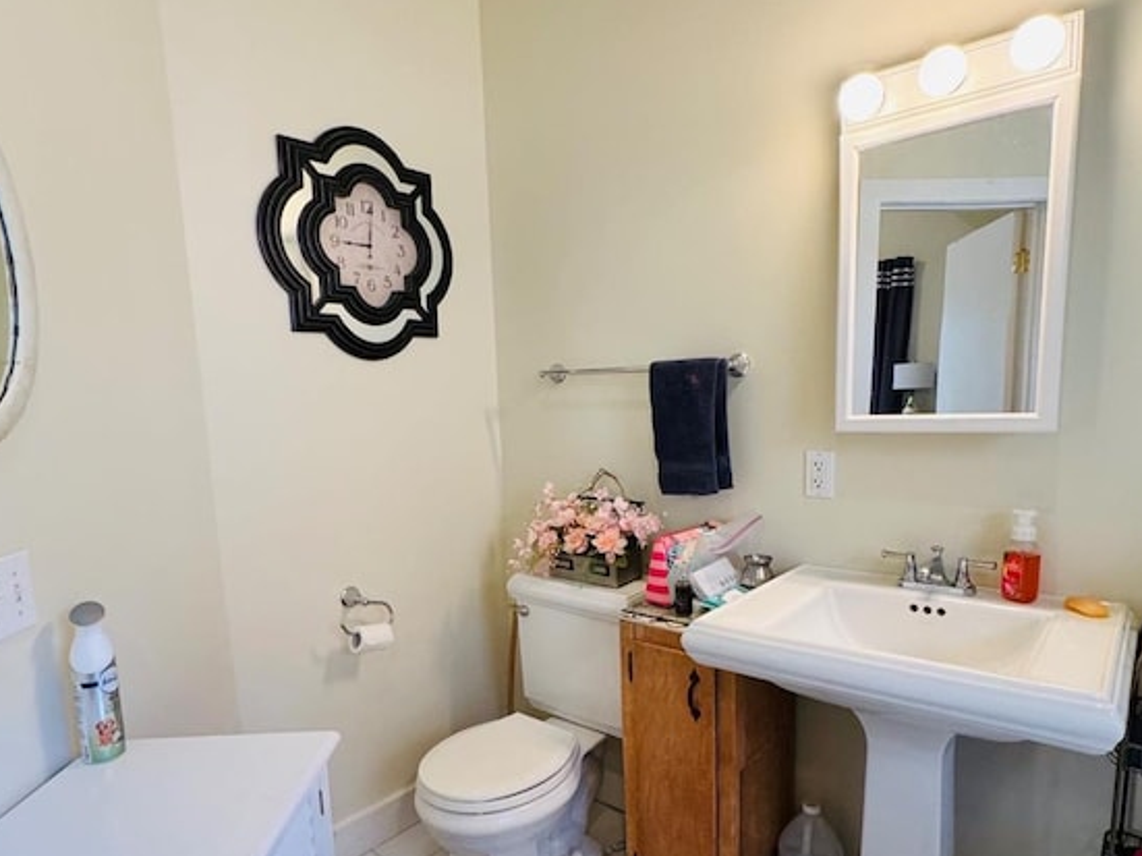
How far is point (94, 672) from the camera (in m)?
1.132
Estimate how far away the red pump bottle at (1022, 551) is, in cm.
138.0
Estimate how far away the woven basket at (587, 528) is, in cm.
189.6
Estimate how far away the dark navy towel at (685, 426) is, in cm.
177.1
